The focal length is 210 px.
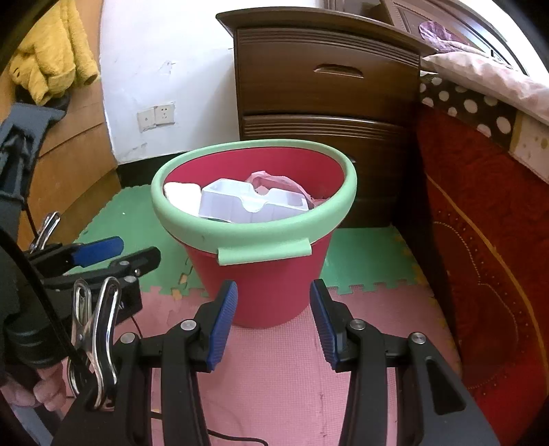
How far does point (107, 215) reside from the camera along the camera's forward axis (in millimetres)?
637

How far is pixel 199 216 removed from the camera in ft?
0.694

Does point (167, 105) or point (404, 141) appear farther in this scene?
point (167, 105)

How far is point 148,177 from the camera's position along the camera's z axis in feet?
2.657

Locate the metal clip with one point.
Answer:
[103, 329]

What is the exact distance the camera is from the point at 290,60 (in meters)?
0.297

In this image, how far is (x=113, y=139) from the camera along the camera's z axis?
0.681 meters

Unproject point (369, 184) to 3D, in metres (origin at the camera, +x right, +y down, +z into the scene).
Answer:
(0.226, -0.109, 0.468)

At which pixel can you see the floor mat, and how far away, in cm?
(275,377), 27.1 cm

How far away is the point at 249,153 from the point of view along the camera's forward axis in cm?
34.5

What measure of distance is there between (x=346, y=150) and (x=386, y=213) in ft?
0.735

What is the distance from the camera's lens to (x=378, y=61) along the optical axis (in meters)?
0.285

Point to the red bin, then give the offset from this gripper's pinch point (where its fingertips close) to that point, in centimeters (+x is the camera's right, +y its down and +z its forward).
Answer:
[270,292], offset (-0.7, 3.8, 11.4)

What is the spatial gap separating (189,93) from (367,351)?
849mm

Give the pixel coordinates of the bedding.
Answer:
(497, 81)

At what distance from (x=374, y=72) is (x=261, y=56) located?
225 mm

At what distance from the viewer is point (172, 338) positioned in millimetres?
67

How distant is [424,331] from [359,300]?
160 mm

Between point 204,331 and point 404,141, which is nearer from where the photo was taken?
point 204,331

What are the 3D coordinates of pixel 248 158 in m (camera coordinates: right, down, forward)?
(-0.046, -0.121, 0.348)
